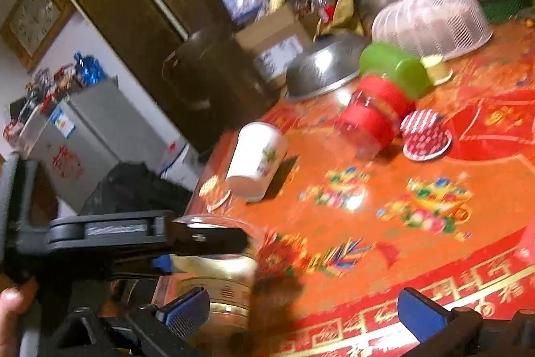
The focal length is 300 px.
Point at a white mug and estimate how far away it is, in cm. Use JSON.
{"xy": [256, 160], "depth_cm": 34.2}
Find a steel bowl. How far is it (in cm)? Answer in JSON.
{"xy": [323, 69], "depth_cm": 52.4}
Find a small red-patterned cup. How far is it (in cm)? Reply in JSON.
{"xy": [425, 135], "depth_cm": 24.2}
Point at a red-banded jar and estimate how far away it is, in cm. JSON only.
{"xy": [371, 117], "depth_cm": 26.3}
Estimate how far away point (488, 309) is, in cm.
14.5
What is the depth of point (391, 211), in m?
0.242
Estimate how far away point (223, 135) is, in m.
0.708
